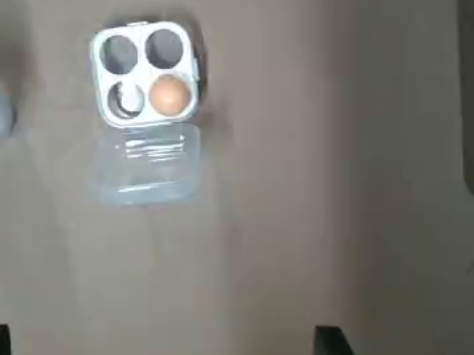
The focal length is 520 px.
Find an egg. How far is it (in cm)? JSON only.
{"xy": [168, 92], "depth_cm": 51.4}
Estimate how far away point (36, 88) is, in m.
0.571
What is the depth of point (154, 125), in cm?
54.4
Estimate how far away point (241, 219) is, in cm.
59.2
